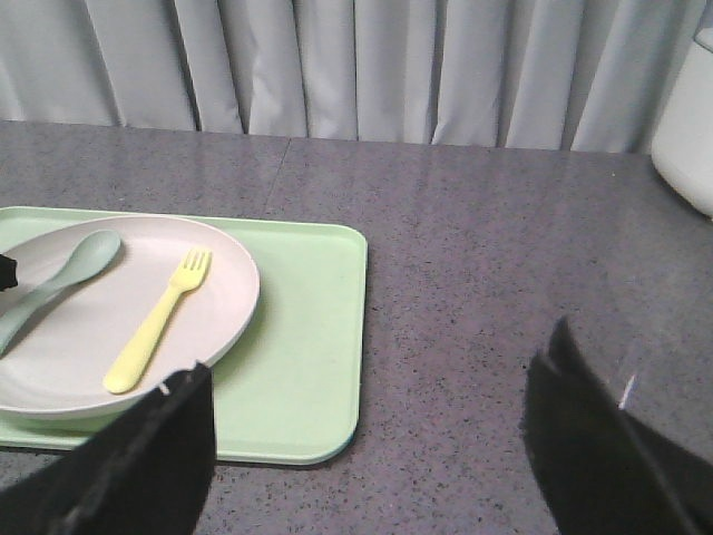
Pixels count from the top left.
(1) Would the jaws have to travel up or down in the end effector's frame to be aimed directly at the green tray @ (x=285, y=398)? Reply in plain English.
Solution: Move the gripper down.
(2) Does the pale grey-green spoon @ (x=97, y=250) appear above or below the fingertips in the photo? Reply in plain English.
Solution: In the photo, the pale grey-green spoon @ (x=97, y=250) is above the fingertips.
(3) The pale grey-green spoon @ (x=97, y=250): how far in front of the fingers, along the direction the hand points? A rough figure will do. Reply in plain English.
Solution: 35 cm.
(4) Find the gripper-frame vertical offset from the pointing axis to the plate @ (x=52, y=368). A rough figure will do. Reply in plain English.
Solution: Move the gripper 14 cm down.
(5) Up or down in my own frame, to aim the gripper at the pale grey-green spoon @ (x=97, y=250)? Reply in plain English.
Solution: Move down.
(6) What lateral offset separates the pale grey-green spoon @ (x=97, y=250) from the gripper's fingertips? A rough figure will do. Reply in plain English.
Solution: It comes to 23 cm to the left.
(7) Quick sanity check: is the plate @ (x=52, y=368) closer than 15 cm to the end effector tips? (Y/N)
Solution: N
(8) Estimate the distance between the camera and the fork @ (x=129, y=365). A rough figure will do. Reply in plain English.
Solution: About 39 cm.
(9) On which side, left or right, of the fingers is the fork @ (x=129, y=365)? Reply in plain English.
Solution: Left!
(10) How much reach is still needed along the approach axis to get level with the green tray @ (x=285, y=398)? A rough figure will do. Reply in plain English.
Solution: Around 22 cm forward.
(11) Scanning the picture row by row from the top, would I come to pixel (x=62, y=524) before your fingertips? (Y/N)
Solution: N.
